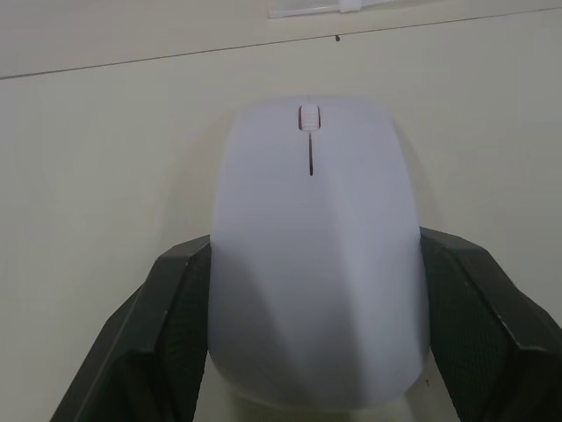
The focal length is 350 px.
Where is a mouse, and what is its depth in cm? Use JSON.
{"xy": [319, 325], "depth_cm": 7.6}
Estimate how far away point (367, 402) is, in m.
0.073
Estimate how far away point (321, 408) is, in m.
0.075
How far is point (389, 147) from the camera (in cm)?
10.6
